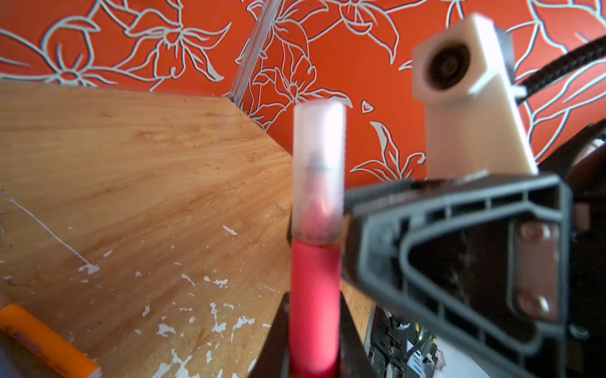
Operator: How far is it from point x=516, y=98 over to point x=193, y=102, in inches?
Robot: about 27.5in
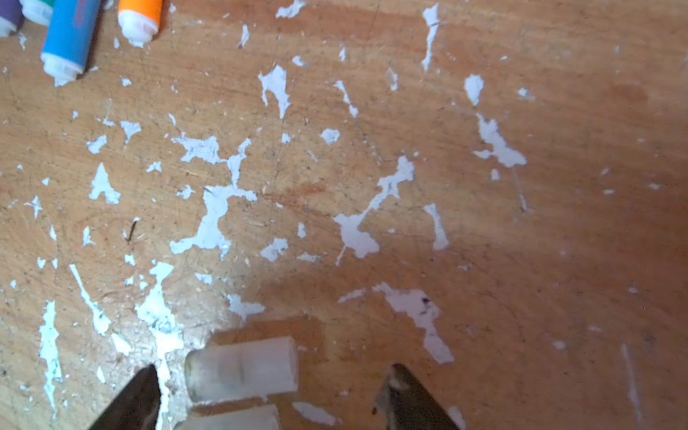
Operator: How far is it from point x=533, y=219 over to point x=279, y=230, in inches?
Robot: about 3.3in
